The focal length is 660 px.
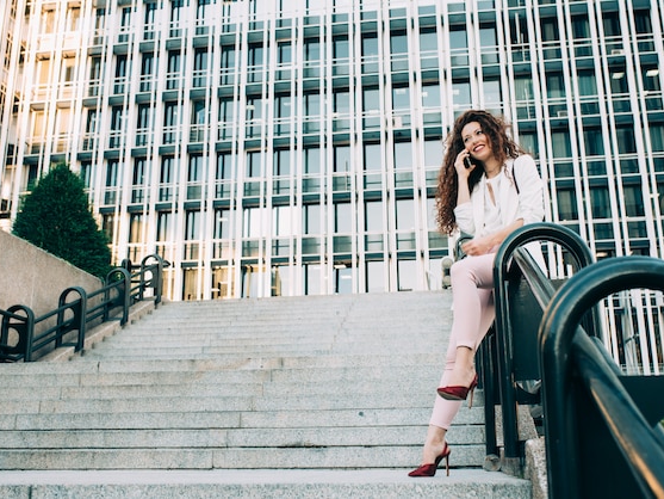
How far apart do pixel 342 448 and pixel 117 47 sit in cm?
3222

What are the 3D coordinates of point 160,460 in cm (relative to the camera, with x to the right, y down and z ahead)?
(-98, 121, 382)

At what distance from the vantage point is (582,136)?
91.5ft

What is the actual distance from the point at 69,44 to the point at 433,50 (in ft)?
58.1

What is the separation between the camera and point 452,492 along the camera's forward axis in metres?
2.63

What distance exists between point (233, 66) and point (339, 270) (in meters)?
11.2

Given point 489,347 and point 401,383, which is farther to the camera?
point 401,383

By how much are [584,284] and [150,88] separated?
3267cm

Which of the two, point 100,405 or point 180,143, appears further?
point 180,143

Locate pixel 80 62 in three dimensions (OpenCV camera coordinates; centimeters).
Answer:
(-1223, -908, 3246)

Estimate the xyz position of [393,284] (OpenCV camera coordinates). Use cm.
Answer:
(259, 147, 2765)

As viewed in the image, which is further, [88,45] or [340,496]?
[88,45]

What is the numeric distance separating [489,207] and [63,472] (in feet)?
8.83

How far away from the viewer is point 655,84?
28.3 meters

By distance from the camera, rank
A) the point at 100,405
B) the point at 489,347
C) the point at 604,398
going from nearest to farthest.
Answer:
the point at 604,398 < the point at 489,347 < the point at 100,405

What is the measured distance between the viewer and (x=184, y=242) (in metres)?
29.6

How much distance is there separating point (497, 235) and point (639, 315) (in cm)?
1800

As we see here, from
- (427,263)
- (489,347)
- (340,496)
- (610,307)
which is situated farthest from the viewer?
(427,263)

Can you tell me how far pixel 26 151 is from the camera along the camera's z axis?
31.9 meters

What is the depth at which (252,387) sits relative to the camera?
17.0 ft

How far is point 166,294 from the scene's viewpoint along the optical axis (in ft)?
97.3

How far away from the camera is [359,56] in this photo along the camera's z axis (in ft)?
99.6

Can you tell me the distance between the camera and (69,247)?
1658 cm
